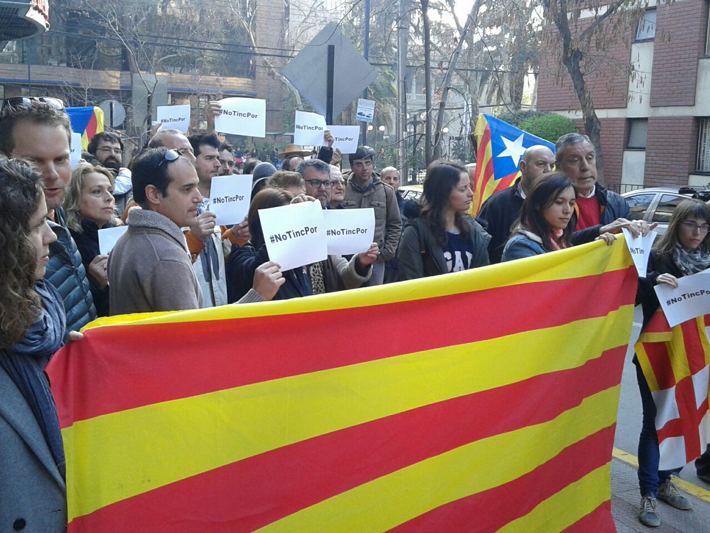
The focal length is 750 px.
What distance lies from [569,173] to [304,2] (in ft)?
149

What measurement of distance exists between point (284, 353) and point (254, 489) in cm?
42

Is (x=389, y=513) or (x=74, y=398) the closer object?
(x=74, y=398)

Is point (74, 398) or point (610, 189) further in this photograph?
point (610, 189)

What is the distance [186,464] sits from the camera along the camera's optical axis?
7.06 feet

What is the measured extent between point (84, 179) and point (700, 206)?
3.76 m

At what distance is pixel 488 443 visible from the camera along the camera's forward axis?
9.51ft

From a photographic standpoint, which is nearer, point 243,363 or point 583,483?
point 243,363

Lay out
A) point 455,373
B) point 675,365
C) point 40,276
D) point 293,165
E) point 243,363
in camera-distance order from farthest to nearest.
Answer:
point 293,165 → point 675,365 → point 455,373 → point 243,363 → point 40,276

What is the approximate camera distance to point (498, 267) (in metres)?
3.03

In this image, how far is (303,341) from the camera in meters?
2.42

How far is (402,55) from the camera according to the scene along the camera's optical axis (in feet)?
38.9

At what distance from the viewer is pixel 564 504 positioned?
10.7 ft

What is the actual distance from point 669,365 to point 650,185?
1975cm

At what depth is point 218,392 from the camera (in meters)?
2.22

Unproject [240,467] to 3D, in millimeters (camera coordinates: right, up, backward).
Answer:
(-347, -609, -2262)

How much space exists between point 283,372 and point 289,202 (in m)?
1.77

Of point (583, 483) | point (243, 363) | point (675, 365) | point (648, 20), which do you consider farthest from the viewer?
point (648, 20)

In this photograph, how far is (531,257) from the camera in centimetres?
318

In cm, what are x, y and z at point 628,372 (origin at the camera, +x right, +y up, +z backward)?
(271, -105, -752)

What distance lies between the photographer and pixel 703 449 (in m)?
4.50

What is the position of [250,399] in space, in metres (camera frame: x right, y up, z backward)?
(-0.32, -0.41, -2.29)

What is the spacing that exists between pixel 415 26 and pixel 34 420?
639 inches
